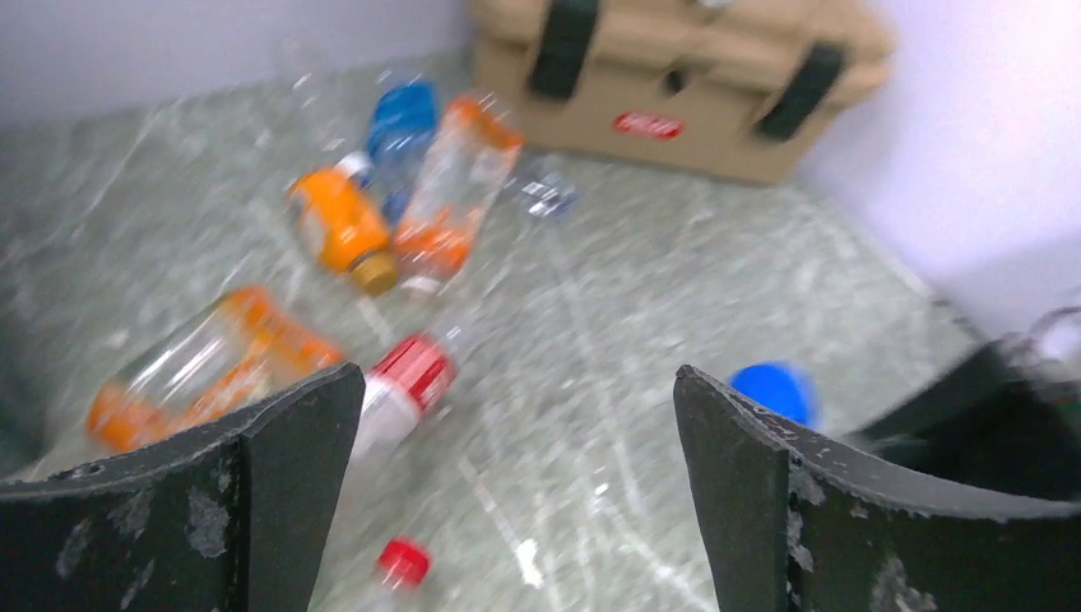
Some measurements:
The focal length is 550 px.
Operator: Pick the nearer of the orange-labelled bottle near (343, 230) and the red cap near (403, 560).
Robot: The red cap.
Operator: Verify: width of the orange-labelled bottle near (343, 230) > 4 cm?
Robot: Yes.
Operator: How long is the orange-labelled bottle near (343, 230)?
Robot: 12.1 cm.
